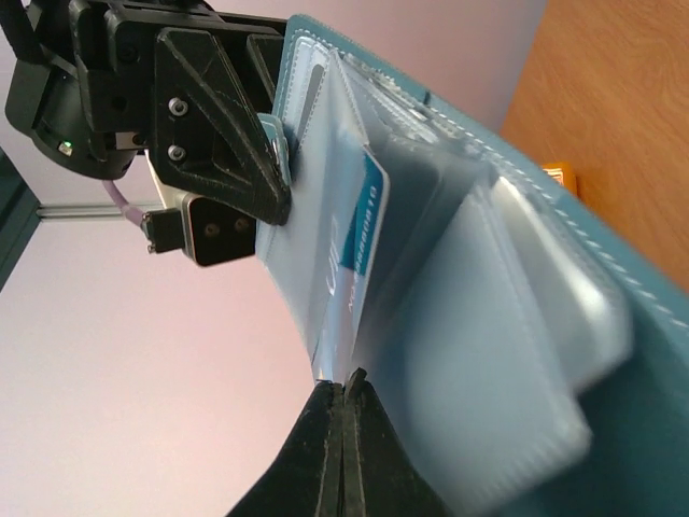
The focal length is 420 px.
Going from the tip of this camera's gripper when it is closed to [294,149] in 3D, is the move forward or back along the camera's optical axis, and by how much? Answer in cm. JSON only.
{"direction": "forward", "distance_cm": 4.7}

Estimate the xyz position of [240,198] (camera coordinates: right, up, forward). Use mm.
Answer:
(-39, 22, 163)

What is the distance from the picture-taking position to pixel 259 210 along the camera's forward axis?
156 mm

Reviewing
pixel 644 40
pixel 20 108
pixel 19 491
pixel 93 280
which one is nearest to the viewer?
pixel 20 108

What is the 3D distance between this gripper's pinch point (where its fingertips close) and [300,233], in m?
0.06

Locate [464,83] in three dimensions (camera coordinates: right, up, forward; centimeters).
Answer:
(21.1, 29.4, 71.7)

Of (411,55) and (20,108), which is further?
(411,55)

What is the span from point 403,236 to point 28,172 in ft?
3.39

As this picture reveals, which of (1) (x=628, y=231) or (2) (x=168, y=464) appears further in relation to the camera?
(2) (x=168, y=464)

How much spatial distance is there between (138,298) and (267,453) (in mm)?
383

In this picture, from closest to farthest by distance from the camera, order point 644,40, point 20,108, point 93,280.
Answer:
point 20,108 → point 644,40 → point 93,280

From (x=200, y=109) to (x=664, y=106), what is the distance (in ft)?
1.40

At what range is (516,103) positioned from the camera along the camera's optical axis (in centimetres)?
68.4

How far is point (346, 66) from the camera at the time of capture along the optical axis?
112mm

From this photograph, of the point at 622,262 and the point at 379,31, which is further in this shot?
the point at 379,31

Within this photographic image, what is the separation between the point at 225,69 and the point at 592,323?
146mm

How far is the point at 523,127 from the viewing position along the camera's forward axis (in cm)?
66.0

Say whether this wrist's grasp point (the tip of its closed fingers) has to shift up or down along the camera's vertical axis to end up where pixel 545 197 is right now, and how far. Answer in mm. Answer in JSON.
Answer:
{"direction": "up", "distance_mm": 45}

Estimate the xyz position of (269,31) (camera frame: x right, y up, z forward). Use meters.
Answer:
(-0.031, 0.097, 0.181)

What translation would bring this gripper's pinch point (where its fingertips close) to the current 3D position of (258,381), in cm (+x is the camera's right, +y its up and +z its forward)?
(-13.6, -17.4, 59.7)

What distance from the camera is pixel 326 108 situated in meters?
0.12

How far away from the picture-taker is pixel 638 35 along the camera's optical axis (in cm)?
41.5

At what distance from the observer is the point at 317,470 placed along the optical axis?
0.199 ft

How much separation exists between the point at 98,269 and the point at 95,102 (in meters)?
0.77

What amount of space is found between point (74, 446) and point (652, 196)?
0.81 metres

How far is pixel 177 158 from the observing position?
0.582 ft

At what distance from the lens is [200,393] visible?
2.231 feet
